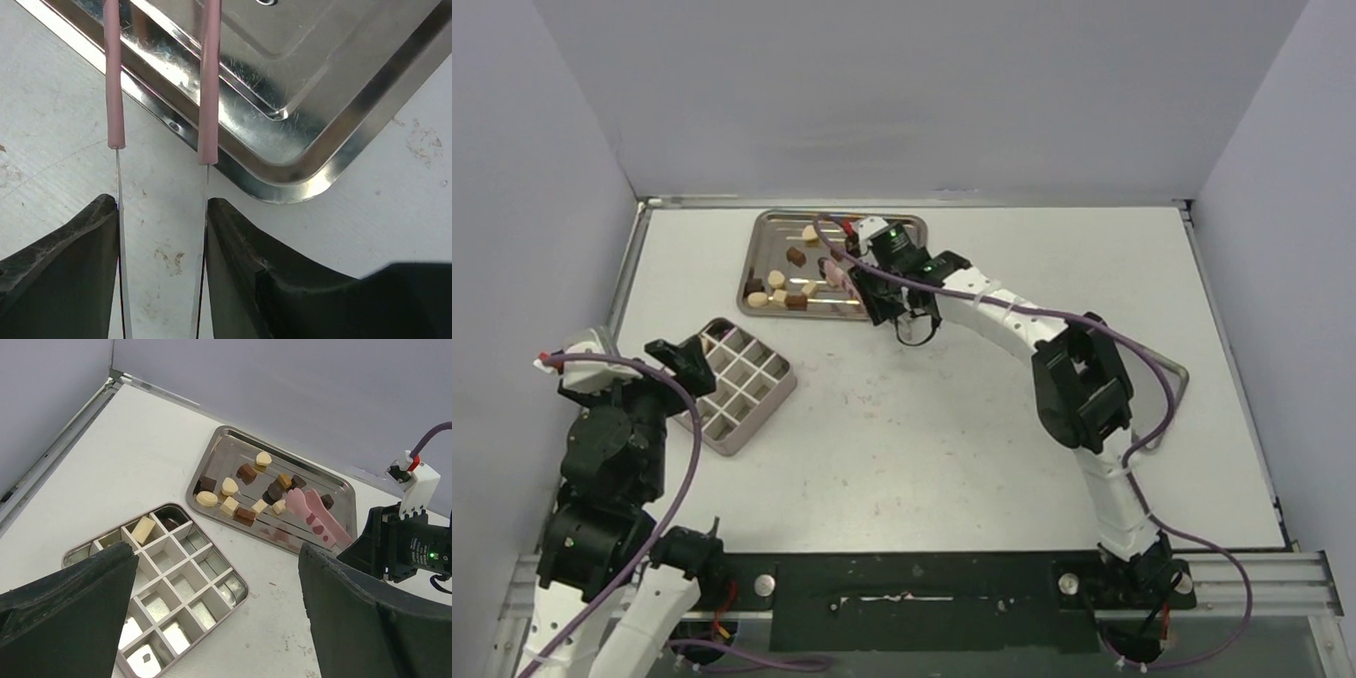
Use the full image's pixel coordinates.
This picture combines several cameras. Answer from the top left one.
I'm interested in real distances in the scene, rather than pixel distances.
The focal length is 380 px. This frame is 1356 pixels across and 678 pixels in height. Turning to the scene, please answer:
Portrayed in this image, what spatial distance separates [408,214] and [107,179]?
179 mm

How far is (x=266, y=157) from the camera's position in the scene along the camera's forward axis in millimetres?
225

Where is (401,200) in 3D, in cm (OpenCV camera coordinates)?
(10.1, 1.8, 24.1)

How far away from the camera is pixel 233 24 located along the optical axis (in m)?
0.21

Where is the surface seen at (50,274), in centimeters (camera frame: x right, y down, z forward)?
(-3.3, 2.0, 6.8)

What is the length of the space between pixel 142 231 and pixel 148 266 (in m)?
0.02

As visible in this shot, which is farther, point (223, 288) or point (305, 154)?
point (305, 154)

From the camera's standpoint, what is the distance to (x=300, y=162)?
0.743 ft

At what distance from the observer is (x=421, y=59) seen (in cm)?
22.0

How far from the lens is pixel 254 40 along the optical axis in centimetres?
21.3

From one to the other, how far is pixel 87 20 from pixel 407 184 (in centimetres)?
20.7

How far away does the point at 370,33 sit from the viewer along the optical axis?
221mm

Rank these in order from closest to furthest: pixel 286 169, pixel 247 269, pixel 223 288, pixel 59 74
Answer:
1. pixel 247 269
2. pixel 223 288
3. pixel 59 74
4. pixel 286 169

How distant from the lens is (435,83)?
23.2cm

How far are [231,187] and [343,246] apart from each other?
0.254ft

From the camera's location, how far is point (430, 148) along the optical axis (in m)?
0.24

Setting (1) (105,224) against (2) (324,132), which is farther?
(2) (324,132)
